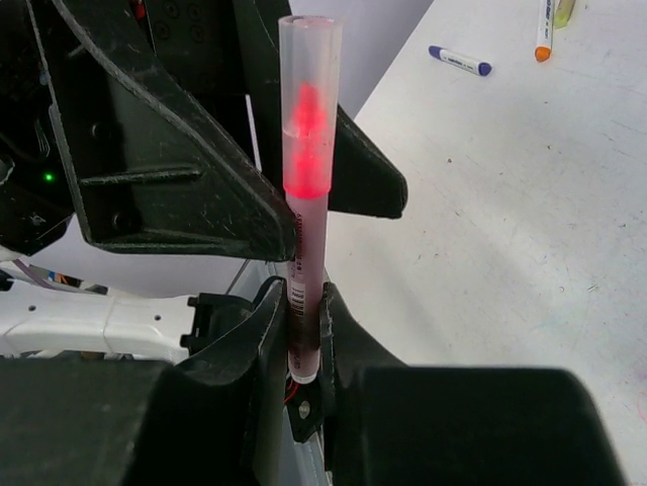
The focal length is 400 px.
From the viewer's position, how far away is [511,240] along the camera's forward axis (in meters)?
0.322

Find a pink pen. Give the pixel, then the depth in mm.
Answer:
(305, 258), 113 mm

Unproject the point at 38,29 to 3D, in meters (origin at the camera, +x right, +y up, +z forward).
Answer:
(-0.084, 0.064, 0.115)

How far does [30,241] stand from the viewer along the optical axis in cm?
25.0

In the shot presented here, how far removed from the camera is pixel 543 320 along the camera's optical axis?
278 mm

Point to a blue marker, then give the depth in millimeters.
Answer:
(460, 61), 448 millimeters

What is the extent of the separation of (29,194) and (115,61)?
15.3cm

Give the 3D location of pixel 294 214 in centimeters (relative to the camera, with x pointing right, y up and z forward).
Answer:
(-0.8, 0.9, 10.6)

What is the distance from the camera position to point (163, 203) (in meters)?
0.127

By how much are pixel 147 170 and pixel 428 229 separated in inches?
12.71

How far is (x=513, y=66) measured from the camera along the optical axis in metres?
0.386

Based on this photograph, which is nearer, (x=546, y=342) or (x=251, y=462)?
(x=251, y=462)

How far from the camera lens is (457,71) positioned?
1.491ft

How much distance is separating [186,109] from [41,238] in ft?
0.659

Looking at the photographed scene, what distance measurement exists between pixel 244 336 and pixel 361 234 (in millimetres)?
413

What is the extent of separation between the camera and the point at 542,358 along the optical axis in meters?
0.269

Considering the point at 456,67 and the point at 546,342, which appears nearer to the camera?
the point at 546,342

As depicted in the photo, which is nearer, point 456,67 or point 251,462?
point 251,462

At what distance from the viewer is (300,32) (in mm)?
76
